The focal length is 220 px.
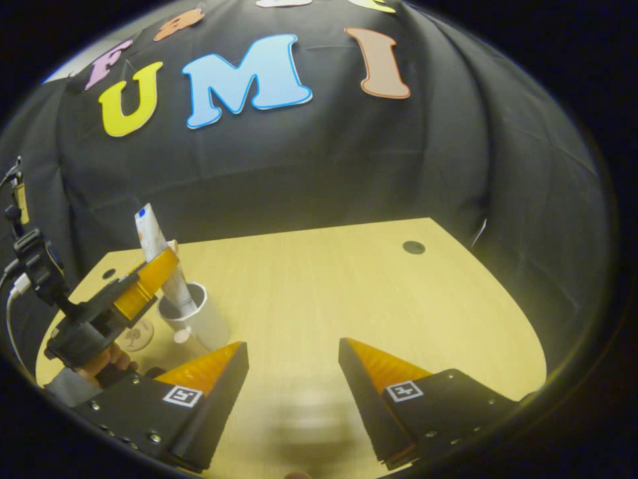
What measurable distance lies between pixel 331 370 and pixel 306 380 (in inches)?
1.40

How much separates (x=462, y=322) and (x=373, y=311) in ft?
0.547

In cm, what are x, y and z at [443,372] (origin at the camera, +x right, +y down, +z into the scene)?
(6.5, 7.2, 7.1)

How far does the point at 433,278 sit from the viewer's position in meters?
0.380

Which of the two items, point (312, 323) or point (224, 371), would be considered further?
point (312, 323)

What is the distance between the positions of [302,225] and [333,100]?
1.359ft

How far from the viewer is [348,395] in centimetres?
19.7

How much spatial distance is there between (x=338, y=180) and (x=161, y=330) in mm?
577

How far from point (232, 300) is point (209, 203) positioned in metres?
0.366

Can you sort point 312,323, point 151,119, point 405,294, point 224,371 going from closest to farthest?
point 224,371 < point 312,323 < point 405,294 < point 151,119

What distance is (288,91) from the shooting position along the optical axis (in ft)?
1.376

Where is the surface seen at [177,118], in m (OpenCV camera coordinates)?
(-0.389, -0.408, 0.418)

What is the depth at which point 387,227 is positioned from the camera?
576mm

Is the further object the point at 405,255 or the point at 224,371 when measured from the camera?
the point at 405,255

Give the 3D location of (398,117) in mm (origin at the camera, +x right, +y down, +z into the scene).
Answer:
(233, -380, 473)

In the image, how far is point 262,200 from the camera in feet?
1.891

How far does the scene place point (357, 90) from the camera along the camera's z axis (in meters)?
0.428

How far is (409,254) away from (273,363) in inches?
14.71

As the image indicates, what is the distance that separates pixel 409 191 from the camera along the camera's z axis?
1.943 feet

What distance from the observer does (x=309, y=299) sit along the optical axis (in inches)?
14.13

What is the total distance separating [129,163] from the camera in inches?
17.80

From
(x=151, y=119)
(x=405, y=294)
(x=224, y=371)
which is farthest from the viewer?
(x=151, y=119)

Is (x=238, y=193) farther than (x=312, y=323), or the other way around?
(x=238, y=193)
